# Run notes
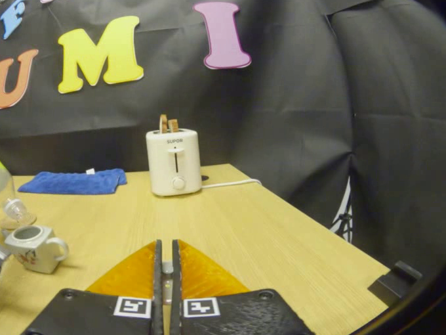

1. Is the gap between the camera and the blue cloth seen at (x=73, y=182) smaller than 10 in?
no
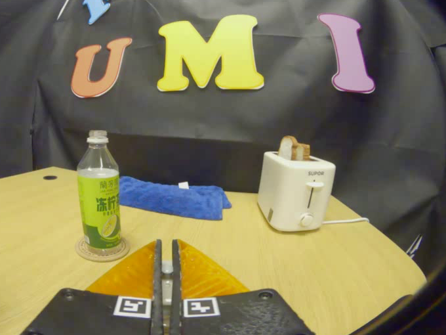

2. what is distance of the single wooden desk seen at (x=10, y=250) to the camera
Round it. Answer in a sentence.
As far as I can tell, the single wooden desk seen at (x=10, y=250) is 7 in from the camera.
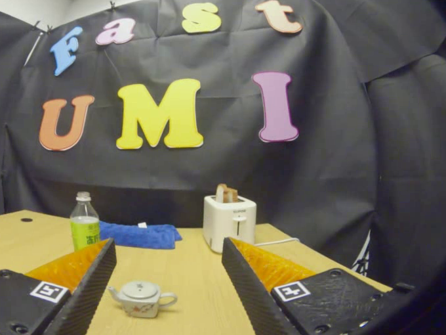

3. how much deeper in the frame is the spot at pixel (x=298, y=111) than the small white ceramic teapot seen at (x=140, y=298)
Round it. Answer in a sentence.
The spot at pixel (x=298, y=111) is farther from the camera than the small white ceramic teapot seen at (x=140, y=298) by 23 in.
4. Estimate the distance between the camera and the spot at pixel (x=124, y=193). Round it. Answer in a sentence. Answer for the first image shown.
The spot at pixel (x=124, y=193) appears at a camera distance of 21 in.
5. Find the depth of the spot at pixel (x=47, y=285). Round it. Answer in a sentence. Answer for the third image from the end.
The camera is separated from the spot at pixel (x=47, y=285) by 6 in.
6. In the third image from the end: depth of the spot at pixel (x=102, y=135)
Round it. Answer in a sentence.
From the lens, the spot at pixel (x=102, y=135) is about 27 in away.
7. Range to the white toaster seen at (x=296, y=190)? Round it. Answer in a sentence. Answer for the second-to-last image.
Measured from the camera, the white toaster seen at (x=296, y=190) is 17 in away.
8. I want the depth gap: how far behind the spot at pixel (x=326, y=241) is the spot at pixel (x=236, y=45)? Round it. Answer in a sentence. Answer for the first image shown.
Along the optical axis, the spot at pixel (x=236, y=45) is offset behind the spot at pixel (x=326, y=241) by 14 in.
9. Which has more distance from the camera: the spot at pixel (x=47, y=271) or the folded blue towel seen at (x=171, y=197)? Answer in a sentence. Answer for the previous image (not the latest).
From the camera's viewpoint, the farther of the folded blue towel seen at (x=171, y=197) and the spot at pixel (x=47, y=271) is the folded blue towel seen at (x=171, y=197).
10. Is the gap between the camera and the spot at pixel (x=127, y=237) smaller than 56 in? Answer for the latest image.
yes
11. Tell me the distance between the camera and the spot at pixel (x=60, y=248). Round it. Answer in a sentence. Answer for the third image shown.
The spot at pixel (x=60, y=248) has a depth from the camera of 18 in.
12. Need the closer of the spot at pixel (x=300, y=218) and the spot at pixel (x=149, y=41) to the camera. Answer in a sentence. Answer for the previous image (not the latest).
From the camera's viewpoint, the closer of the spot at pixel (x=300, y=218) and the spot at pixel (x=149, y=41) is the spot at pixel (x=300, y=218).
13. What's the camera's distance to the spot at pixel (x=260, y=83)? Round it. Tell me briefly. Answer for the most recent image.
The spot at pixel (x=260, y=83) sits 32 in from the camera.
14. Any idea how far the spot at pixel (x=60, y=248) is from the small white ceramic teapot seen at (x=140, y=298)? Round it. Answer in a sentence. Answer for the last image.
The real-world distance between the spot at pixel (x=60, y=248) and the small white ceramic teapot seen at (x=140, y=298) is approximately 16 in.
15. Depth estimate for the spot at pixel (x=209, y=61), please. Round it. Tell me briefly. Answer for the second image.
The depth of the spot at pixel (x=209, y=61) is 26 in.
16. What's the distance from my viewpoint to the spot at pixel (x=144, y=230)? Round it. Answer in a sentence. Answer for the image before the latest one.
As far as I can tell, the spot at pixel (x=144, y=230) is 15 in from the camera.
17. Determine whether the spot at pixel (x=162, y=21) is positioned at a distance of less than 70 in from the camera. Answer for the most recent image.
yes
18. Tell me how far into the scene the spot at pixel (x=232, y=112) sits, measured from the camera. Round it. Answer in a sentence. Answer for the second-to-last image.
The distance from the camera to the spot at pixel (x=232, y=112) is 27 in.
